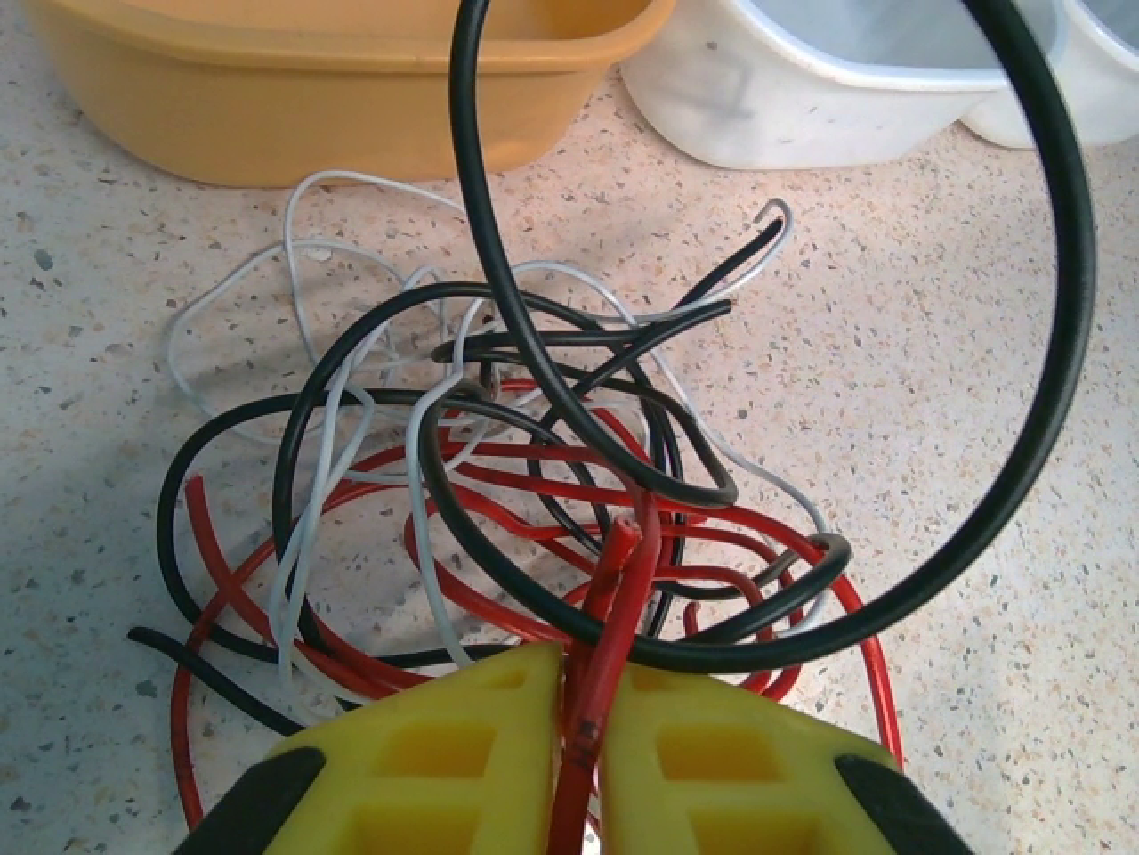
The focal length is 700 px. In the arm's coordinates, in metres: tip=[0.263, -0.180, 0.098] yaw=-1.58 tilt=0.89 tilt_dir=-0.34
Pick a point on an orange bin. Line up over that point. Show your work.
Orange bin: at (242, 93)
Going straight down, the gripper lands at: (450, 681)
Gap right in the picture ≈ -0.062 m
Gap up in the picture ≈ 0.113 m
Picture right, in the arm's axes = (cos(yaw), sin(yaw)) = (cos(-1.58), sin(-1.58)) = (-0.009, -1.000)
Picture up, in the arm's axes = (-sin(yaw), cos(yaw)) = (1.000, -0.009)
Move = gap right · picture right + gap up · picture up = -0.062 · (-0.009, -1.000) + 0.113 · (1.000, -0.009) = (0.114, 0.061) m
Target = tip + move = (0.263, -0.180) + (0.114, 0.061) = (0.377, -0.119) m
Distance to move = √(0.114² + 0.061²) = 0.129 m
Lined up already (within 0.02 m)? 0.129 ≥ 0.02, so no
